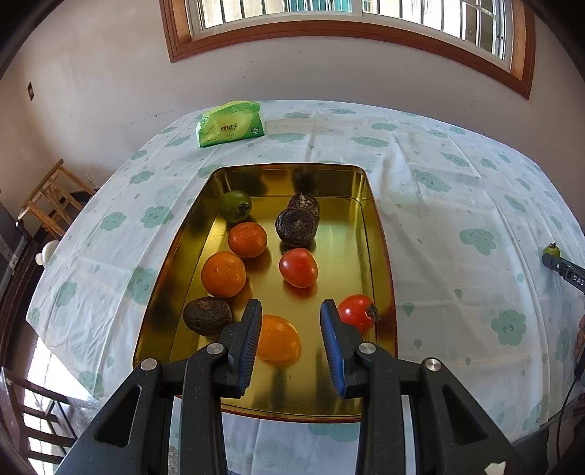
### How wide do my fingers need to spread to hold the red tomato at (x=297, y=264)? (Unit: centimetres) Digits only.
3.0

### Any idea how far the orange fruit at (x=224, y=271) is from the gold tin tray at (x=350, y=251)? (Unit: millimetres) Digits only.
123

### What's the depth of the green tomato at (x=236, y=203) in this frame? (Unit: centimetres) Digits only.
23.3

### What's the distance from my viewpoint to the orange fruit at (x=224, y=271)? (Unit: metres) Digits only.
0.180

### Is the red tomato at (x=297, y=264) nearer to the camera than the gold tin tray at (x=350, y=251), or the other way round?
red tomato

